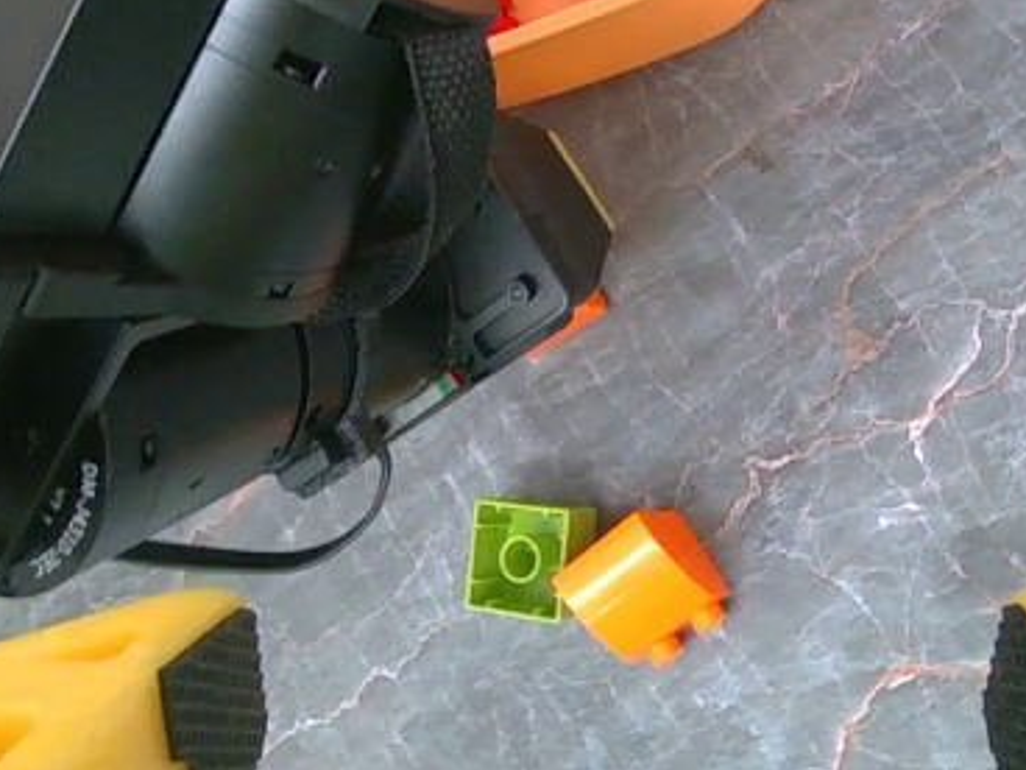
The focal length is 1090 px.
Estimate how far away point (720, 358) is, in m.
0.33
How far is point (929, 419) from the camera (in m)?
0.30
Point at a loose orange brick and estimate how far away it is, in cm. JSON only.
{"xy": [645, 581], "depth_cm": 29.3}
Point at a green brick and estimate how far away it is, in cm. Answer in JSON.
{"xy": [525, 556], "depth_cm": 32.2}
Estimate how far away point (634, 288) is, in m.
0.34
